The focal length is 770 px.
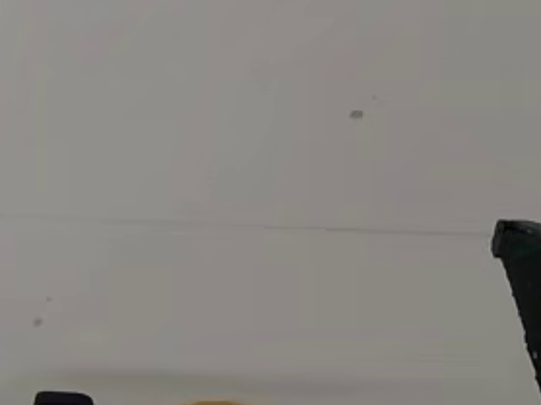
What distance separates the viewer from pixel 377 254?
0.979 feet

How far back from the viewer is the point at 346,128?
0.35 m

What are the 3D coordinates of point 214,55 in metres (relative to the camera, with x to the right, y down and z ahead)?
(-0.030, -0.077, 0.396)

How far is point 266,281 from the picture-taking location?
0.969 feet

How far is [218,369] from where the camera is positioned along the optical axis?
27.2cm

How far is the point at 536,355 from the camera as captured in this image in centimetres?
10.1

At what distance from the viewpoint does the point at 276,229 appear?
312mm

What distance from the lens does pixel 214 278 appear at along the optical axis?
300mm

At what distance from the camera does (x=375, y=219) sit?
31.0 centimetres

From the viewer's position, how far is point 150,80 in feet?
1.27
